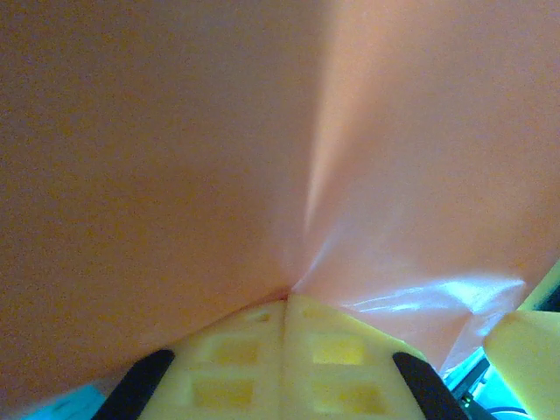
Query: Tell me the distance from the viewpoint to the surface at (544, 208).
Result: 13.3 centimeters
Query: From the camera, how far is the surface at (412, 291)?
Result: 13.2 centimeters
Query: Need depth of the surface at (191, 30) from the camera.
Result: 5.4 centimeters
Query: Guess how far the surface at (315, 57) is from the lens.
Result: 6.5 centimeters
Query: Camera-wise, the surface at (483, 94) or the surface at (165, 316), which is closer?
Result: the surface at (165, 316)
